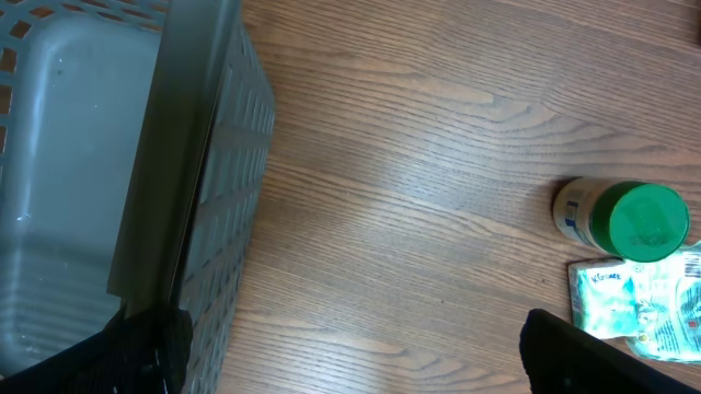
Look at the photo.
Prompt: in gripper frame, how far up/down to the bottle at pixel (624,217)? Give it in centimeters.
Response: 7 centimeters down

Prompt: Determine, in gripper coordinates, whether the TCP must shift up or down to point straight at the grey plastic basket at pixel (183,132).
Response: Up

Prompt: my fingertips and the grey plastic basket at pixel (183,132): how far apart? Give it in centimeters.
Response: Approximately 7 centimeters

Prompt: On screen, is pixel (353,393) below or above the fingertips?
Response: Below

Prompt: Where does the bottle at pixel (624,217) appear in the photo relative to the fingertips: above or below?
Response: Above

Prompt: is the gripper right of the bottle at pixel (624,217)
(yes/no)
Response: No

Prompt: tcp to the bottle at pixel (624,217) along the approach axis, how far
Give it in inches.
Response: Approximately 7 inches

